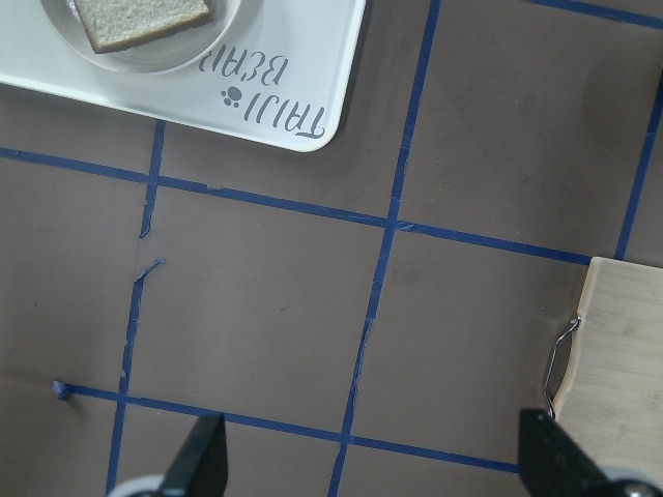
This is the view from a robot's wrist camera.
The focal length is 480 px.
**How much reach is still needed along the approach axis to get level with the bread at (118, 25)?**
301 mm

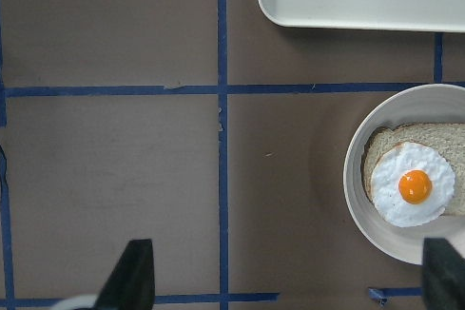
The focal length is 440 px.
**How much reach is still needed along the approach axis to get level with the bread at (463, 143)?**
323 mm

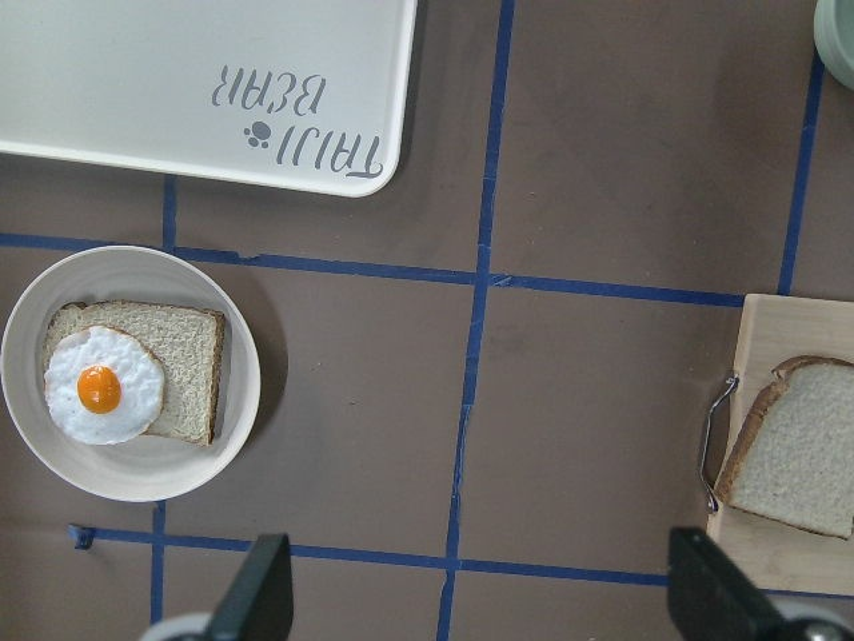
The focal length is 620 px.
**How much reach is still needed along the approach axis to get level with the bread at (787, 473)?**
310 mm

